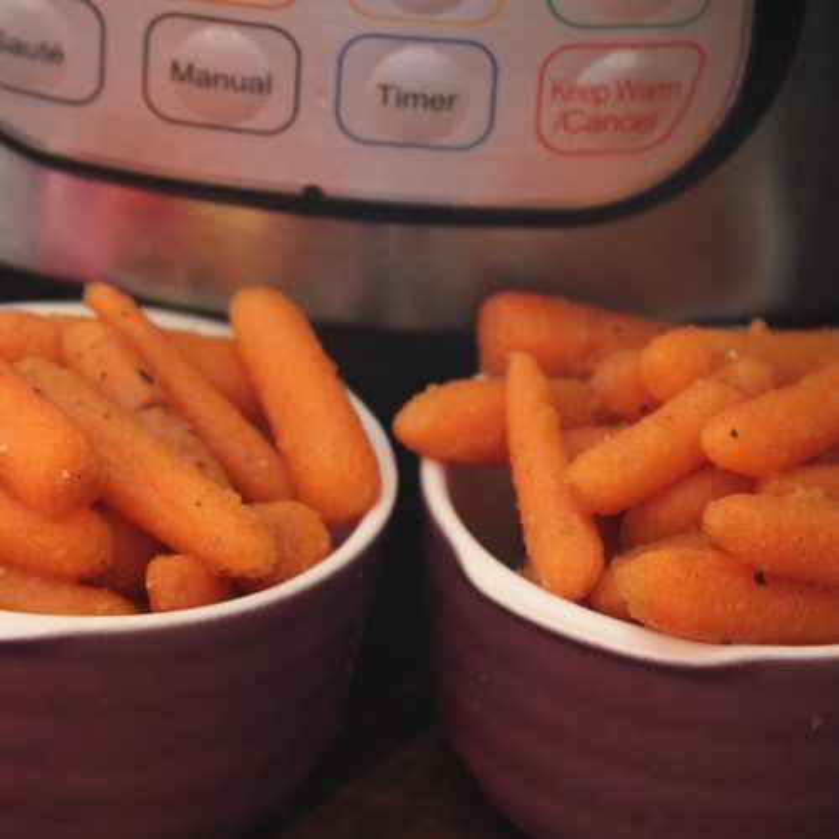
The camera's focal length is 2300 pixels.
Lengthwise, the cooked carrot at (158, 480) comes in at around four centimetres.
The real-world distance between the round button at (418, 94) and the button at (614, 96) is approximately three centimetres.
A gripper closing on the cooked carrot at (158, 480) needs an opening of about one centimetre.
